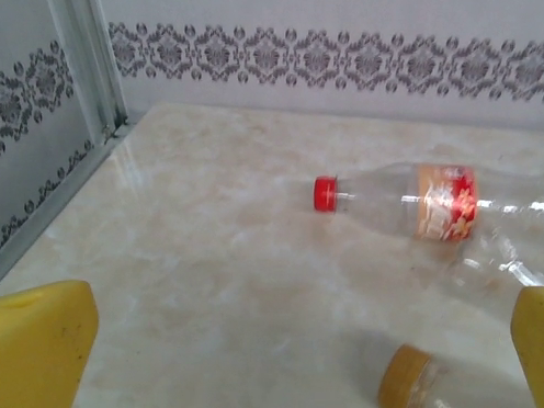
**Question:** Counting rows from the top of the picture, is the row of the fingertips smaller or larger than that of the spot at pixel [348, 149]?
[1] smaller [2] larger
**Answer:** 2

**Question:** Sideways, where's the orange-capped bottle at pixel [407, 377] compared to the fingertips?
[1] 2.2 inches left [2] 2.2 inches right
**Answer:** 2

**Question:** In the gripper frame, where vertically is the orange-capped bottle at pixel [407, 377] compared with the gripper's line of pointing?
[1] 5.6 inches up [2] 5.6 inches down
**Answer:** 2

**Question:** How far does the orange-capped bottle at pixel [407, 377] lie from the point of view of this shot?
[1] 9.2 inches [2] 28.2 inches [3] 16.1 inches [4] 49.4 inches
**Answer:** 1

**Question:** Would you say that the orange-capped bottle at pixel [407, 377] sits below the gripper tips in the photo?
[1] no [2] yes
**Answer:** 2

